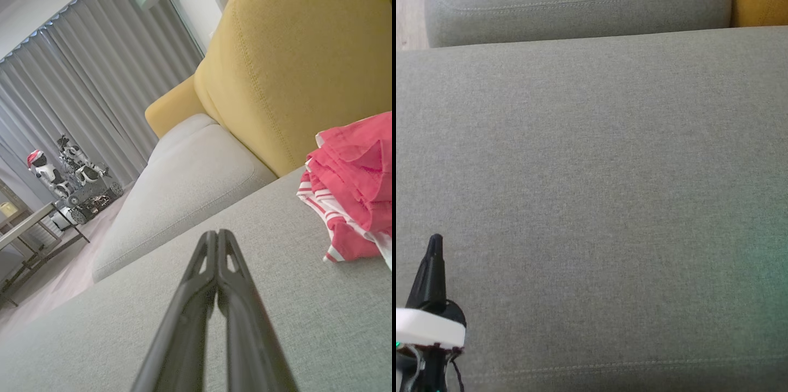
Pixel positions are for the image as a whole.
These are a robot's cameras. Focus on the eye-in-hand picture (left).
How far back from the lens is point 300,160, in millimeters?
570mm or so.
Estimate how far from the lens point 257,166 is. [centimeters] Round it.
I'd estimate 69cm.
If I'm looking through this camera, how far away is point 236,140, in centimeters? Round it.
105cm or so.
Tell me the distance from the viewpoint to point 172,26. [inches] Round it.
Roughly 134in.
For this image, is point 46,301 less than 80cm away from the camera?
nope
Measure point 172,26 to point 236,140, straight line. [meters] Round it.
roughly 3.03m
